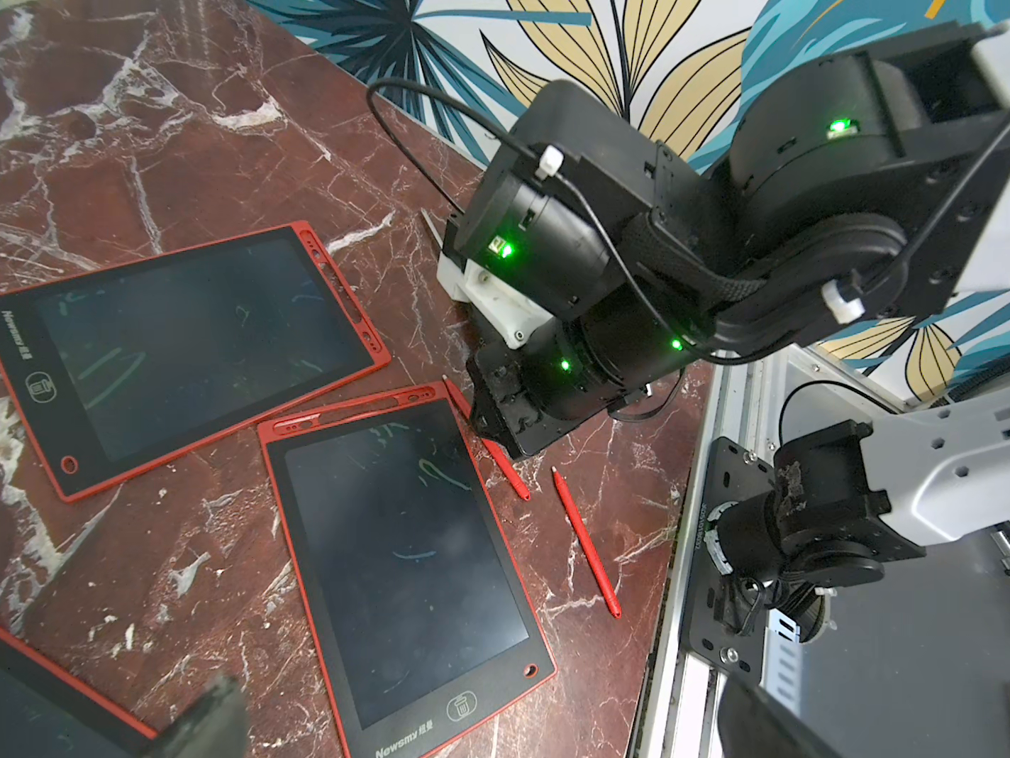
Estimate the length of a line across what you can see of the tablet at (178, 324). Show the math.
Actual size ≈ 14.1 cm
Edge pixels: (150, 259), (225, 433)
Apparent size = √((225 − 150)² + (433 − 259)²) = 189 px
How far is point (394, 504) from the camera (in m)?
0.34
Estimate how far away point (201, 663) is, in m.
0.27
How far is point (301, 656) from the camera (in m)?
0.29
